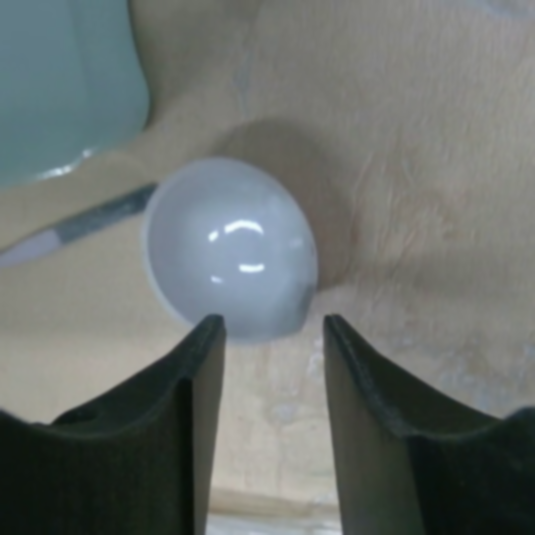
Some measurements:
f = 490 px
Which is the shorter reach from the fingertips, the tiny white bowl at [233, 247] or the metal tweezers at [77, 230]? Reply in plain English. The closer one is the tiny white bowl.
